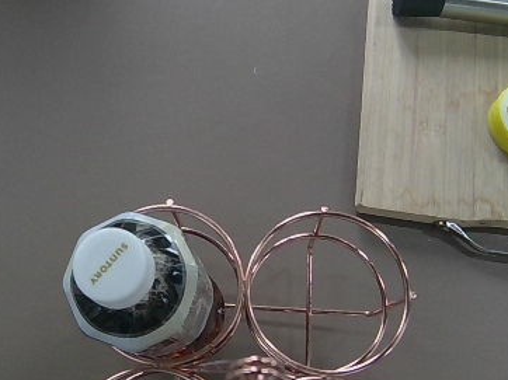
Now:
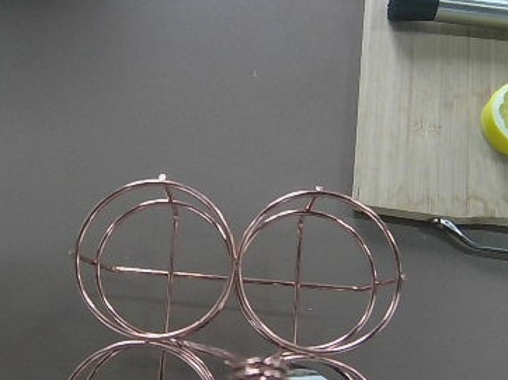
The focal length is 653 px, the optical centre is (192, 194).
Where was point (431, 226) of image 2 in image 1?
[436, 229]
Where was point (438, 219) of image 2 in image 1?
[444, 222]
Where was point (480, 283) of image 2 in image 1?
[487, 288]
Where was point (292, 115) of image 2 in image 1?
[294, 114]
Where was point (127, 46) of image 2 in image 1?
[123, 42]
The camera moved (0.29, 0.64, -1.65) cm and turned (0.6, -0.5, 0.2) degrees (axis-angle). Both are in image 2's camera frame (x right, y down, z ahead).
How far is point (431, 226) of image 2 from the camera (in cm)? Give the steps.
Same point in image 1: (436, 229)
Lens distortion: small
Corrected for the turn = (436, 229) rotated by (-0.6, 0.5, -0.2) degrees = (443, 235)
Disparity in x = 443 - 431 = 12 px
Pixels from centre = 443 - 192 = 251 px
Depth = (focal length * move right - pixels from centre * move ahead) / disparity = (653 * 0.29 - 251 * (-1.65)) / 12 = (189.37 - (-414.15)) / 12 = 603.52 / 12 = 50.3 cm
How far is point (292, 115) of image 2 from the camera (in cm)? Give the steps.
Same point in image 1: (294, 114)
Lens distortion: small
Corrected for the turn = (294, 114) rotated by (-0.6, 0.5, -0.2) degrees = (299, 120)
Disparity in x = 299 - 292 = 7 px, too small to triangulate
Depth ≈ 54.3 cm
